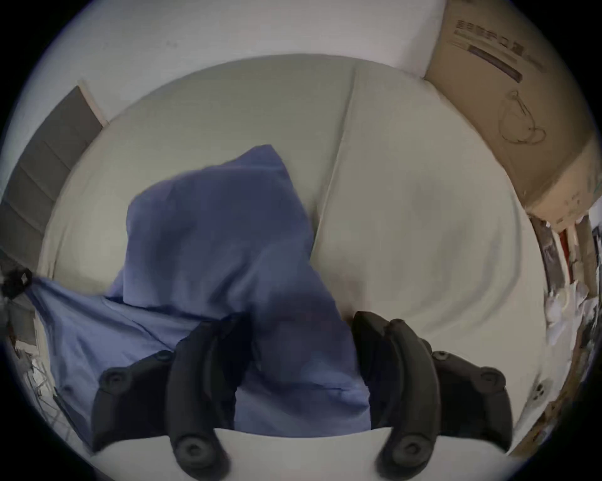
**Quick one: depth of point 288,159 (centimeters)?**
About 15.2 centimeters.

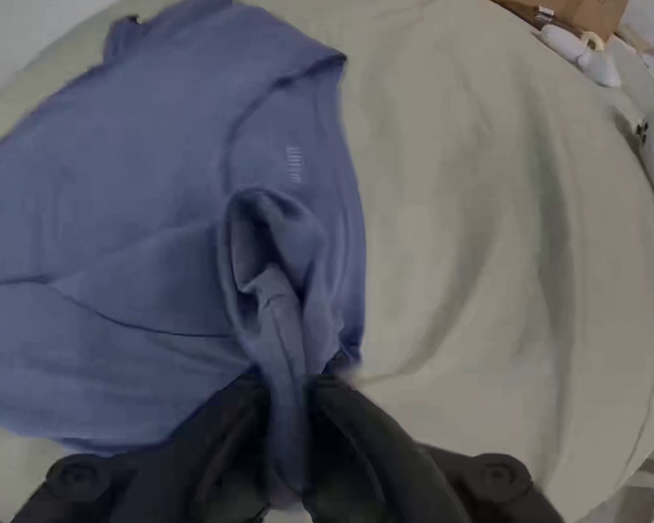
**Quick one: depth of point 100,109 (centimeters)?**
About 16.5 centimeters.

